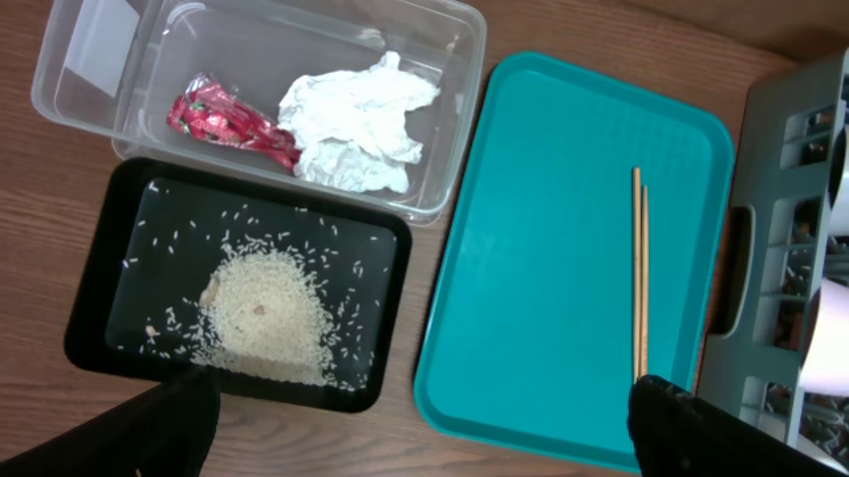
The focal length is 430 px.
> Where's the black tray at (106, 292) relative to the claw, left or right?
left
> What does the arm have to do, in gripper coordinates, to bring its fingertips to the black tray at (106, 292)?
29.2 cm left, 14.2 cm down, 25.8 cm forward
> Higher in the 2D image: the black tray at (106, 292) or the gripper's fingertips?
the black tray at (106, 292)
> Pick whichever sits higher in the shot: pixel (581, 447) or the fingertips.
the fingertips
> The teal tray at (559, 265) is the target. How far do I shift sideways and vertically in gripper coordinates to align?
14.6 cm right, 16.1 cm down
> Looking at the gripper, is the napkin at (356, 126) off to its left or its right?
left
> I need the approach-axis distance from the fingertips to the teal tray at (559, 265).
around 34.1 cm
